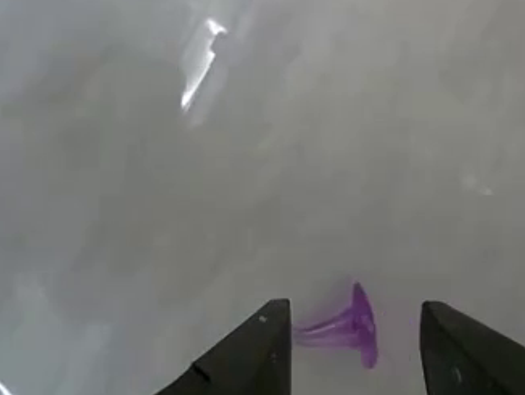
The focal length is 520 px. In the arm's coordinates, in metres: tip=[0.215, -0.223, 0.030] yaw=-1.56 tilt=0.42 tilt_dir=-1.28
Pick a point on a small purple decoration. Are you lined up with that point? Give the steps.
Small purple decoration: pixel (347, 331)
Spot straight below the gripper: (298, 277)
Gap right in the picture ≈ 0.014 m
Gap up in the picture ≈ -0.018 m
Picture right, in the arm's axes = (cos(yaw), sin(yaw)) = (cos(-1.56), sin(-1.56)) = (0.011, -1.000)
Picture up, in the arm's axes = (-sin(yaw), cos(yaw)) = (1.000, 0.011)
Move = gap right · picture right + gap up · picture up = 0.014 · (0.011, -1.000) + (-0.018) · (1.000, 0.011) = (-0.018, -0.014) m
New position = tip + move = (0.215, -0.223) + (-0.018, -0.014) = (0.197, -0.237) m
Length of the move = √((-0.018)² + (-0.014)²) = 0.023 m
Lined up (within 0.02 m)? 0.023 ≥ 0.02, so no
